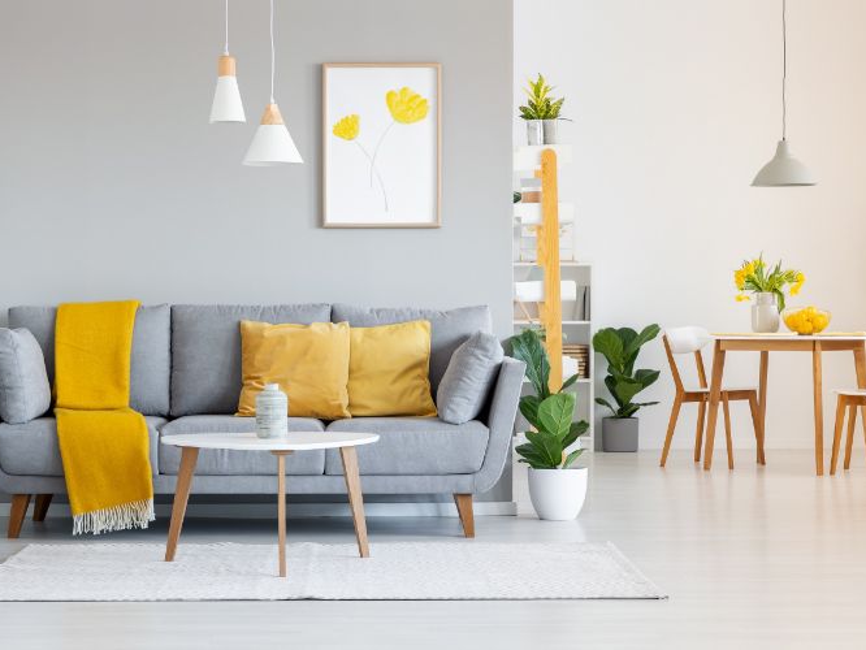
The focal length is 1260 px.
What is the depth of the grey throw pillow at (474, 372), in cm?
500.4
